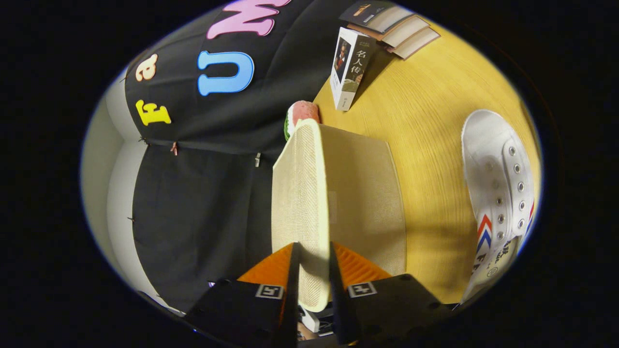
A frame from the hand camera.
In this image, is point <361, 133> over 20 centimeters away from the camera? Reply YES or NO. YES
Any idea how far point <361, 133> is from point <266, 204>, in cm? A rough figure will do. 85
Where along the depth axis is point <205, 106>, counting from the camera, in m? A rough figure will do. 0.67
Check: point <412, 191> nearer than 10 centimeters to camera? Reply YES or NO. NO
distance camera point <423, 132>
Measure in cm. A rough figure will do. 20
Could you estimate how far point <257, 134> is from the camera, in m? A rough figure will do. 0.96
